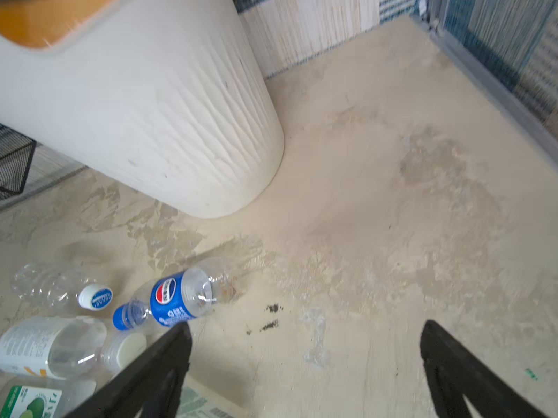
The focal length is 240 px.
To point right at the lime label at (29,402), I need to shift 13.1 inches left and 9.2 inches down.
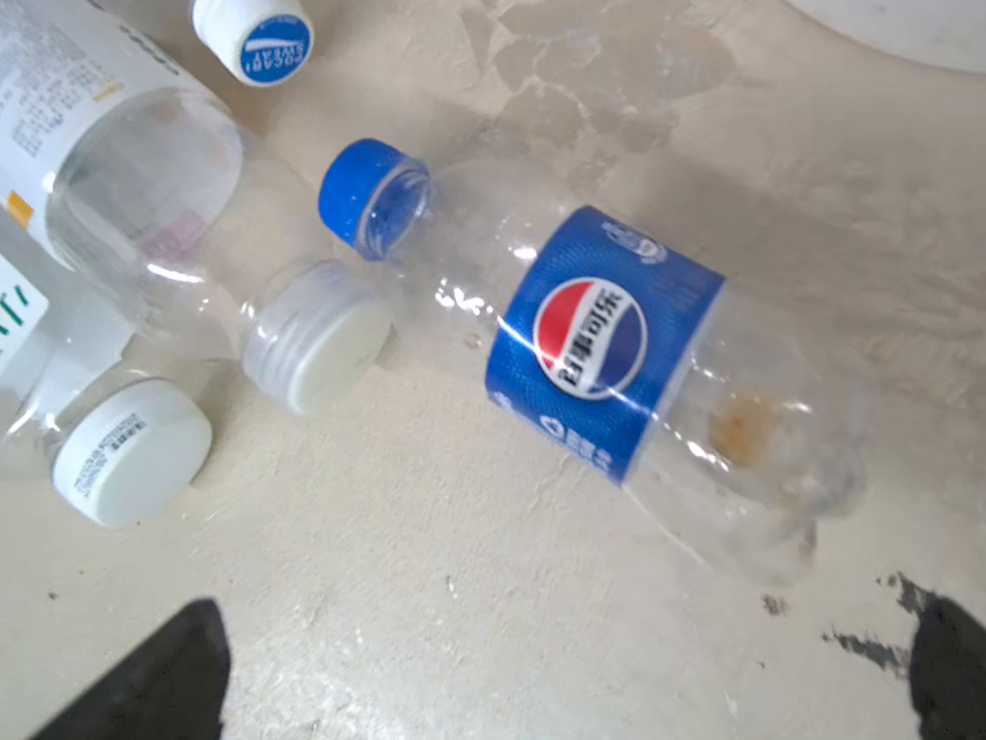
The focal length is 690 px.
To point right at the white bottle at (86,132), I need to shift 5.4 inches left and 1.3 inches up.
